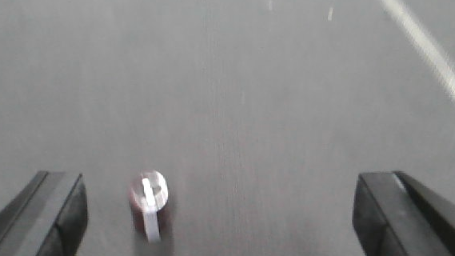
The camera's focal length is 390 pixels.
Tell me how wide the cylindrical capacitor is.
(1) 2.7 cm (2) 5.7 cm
(1)
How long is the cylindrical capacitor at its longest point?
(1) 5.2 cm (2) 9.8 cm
(1)
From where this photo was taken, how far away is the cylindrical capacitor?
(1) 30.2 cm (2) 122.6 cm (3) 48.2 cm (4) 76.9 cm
(1)
